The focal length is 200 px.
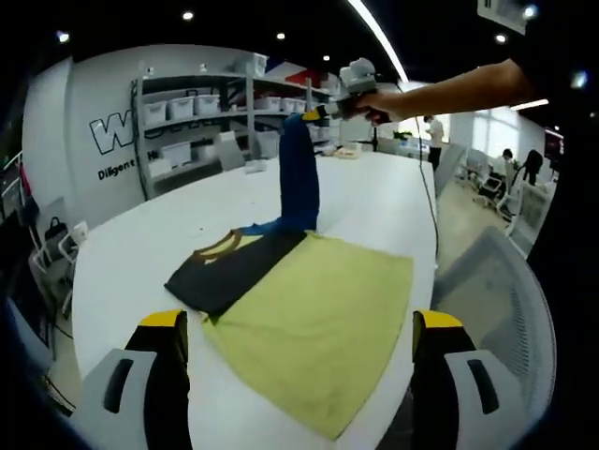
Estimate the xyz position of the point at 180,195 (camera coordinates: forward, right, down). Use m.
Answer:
(0.834, -0.603, -0.142)

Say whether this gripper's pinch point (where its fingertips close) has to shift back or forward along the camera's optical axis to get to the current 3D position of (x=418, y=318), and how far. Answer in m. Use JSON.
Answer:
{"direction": "back", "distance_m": 0.032}

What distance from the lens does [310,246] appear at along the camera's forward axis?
0.449 metres

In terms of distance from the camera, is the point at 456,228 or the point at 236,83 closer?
the point at 456,228

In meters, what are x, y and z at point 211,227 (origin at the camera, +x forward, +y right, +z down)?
(0.539, -0.266, 0.008)

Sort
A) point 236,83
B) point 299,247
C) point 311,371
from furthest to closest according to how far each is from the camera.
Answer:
point 236,83
point 299,247
point 311,371

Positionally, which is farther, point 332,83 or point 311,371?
point 332,83

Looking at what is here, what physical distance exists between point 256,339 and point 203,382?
104 millimetres

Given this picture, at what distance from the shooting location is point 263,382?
18.6cm

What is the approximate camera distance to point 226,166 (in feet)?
6.805

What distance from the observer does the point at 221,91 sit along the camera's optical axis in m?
2.404

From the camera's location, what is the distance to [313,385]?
0.182 metres

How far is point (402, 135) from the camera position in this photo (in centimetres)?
335.4

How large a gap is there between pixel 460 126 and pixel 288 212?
5.974 metres

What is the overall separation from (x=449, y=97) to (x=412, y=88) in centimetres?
591.6

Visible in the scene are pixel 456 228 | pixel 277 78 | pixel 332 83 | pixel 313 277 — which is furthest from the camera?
pixel 332 83

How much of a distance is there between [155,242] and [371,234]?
60.5 cm

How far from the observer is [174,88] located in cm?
171.9

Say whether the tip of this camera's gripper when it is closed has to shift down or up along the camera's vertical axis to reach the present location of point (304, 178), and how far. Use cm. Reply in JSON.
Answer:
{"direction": "up", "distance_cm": 16.3}

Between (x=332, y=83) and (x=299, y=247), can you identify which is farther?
(x=332, y=83)

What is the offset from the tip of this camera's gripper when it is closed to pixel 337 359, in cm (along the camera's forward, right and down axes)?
(9.1, 4.7, 12.6)

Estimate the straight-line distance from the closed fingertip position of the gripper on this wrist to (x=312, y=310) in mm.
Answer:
188

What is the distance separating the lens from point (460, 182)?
13.225 feet

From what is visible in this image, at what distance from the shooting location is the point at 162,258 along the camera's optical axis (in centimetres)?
40.2

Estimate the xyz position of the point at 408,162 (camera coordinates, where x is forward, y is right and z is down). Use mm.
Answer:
(1478, 903, -530)

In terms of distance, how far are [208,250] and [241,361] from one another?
0.956 ft

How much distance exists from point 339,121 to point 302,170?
17.546 ft
